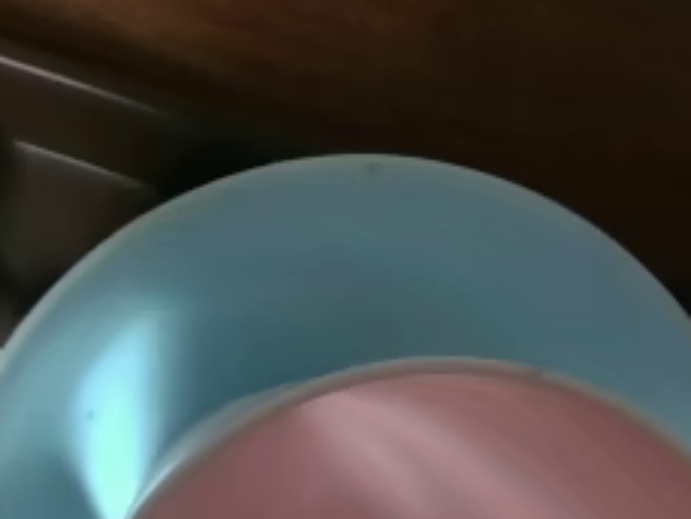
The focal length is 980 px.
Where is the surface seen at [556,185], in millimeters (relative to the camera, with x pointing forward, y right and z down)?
(203, 39, -14)

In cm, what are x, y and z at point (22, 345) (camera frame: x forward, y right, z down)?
(12.4, -4.3, 1.1)

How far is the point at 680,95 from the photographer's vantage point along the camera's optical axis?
21.1cm

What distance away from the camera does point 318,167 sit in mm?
139

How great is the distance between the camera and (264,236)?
0.136 metres

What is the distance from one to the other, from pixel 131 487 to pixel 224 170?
0.065 metres

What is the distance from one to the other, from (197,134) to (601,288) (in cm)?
7.1

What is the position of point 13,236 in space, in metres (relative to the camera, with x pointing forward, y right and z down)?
(0.173, -0.060, -0.005)

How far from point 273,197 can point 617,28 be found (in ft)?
0.328

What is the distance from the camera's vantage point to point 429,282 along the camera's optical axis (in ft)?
0.470

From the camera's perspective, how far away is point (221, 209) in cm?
13.4

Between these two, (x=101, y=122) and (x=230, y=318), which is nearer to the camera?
(x=230, y=318)

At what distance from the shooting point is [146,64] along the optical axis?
18.4 cm

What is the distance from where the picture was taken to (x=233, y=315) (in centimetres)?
13.5

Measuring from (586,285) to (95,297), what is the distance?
0.229 feet

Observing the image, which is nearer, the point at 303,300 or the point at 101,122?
the point at 303,300

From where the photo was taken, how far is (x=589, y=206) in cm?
20.4

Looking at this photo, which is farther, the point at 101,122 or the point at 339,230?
the point at 101,122

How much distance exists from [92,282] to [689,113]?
0.436ft

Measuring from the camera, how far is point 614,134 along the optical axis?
207 millimetres
